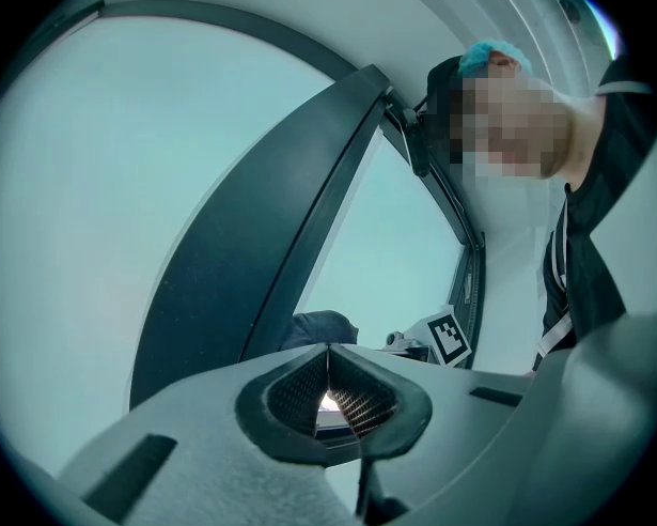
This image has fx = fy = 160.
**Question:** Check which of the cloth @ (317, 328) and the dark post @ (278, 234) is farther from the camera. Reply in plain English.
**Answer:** Out of the cloth @ (317, 328) and the dark post @ (278, 234), the one further from the camera is the cloth.

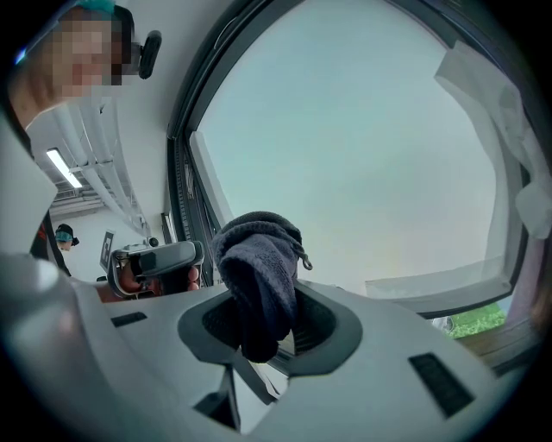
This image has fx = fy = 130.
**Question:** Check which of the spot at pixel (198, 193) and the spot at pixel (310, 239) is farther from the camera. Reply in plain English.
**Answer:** Out of the spot at pixel (198, 193) and the spot at pixel (310, 239), the one further from the camera is the spot at pixel (198, 193).

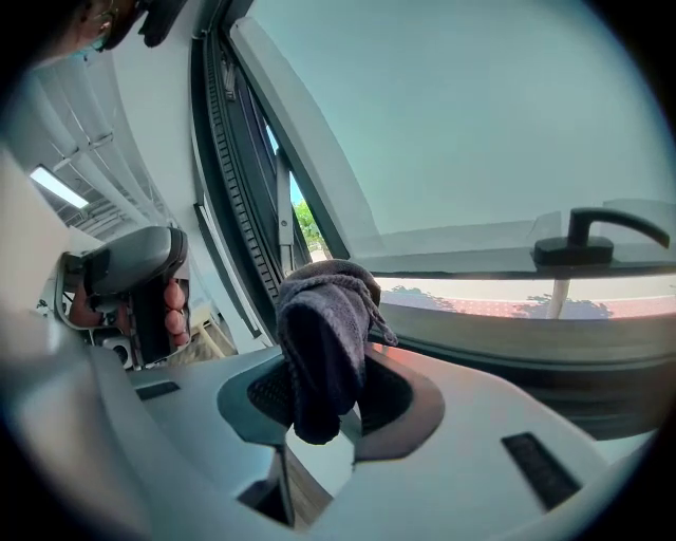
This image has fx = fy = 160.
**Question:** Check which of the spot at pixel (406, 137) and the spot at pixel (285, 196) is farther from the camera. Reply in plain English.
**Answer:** Out of the spot at pixel (406, 137) and the spot at pixel (285, 196), the one further from the camera is the spot at pixel (285, 196).

